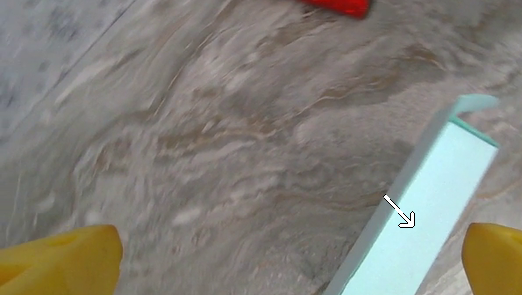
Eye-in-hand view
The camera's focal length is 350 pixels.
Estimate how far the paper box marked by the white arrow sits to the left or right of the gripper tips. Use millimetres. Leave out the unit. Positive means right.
74
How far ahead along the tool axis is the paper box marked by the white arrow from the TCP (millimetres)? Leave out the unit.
89
